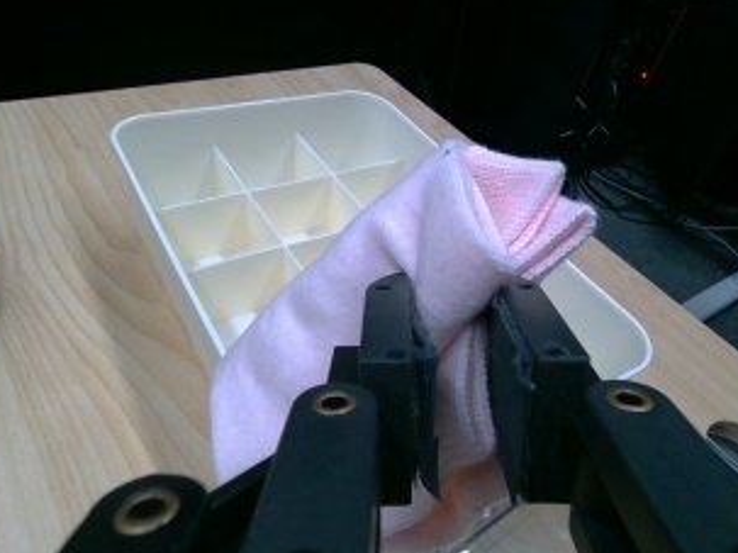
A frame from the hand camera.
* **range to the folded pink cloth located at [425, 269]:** 3.8 inches.
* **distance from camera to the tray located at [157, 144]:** 13.9 inches.
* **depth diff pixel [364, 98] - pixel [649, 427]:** 13.8 inches.
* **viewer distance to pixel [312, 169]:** 15.7 inches.
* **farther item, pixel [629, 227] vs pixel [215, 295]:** Pixel [629, 227].
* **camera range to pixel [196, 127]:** 14.2 inches.
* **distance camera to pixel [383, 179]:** 15.8 inches.
